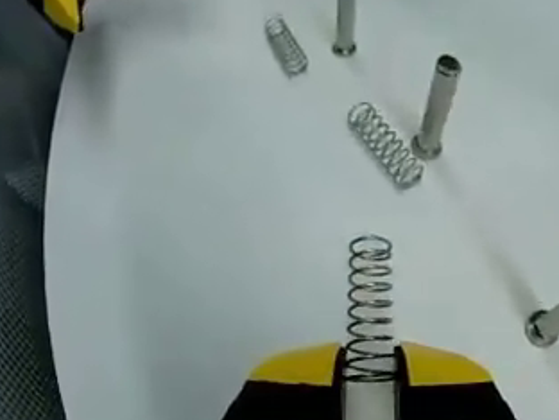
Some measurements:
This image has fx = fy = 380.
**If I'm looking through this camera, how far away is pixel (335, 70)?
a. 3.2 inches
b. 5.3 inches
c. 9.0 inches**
c

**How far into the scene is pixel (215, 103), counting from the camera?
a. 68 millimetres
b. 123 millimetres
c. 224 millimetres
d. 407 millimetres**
c

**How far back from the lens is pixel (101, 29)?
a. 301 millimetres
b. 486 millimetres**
a

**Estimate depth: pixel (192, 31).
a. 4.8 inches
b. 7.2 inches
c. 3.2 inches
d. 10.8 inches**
d

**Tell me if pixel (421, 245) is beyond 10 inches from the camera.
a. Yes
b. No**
b

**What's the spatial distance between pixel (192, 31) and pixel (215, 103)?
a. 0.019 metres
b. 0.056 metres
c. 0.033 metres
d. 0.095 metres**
d

